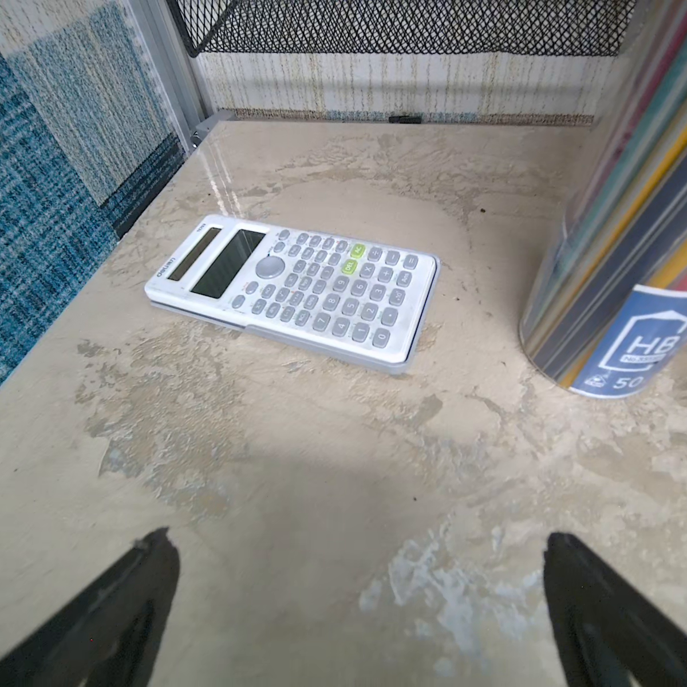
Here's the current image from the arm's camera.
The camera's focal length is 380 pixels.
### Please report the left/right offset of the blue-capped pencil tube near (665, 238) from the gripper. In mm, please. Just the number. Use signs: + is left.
-97

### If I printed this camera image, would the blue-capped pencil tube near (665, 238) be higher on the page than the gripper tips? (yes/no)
Yes.

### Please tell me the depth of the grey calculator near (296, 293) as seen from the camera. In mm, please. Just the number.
225

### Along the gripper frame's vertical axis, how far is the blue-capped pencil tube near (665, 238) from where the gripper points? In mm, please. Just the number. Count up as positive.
58

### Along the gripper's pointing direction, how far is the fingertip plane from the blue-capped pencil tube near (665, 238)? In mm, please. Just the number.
61

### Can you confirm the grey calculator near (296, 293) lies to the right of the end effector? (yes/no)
No.

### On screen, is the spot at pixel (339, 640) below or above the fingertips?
Below.

